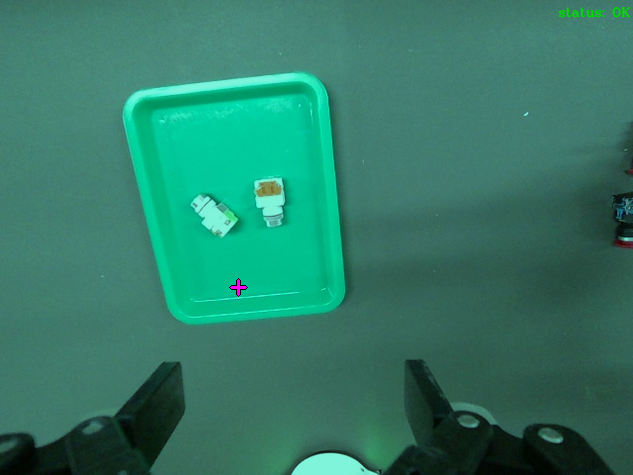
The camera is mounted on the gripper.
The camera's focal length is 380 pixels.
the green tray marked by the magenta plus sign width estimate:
0.266 m
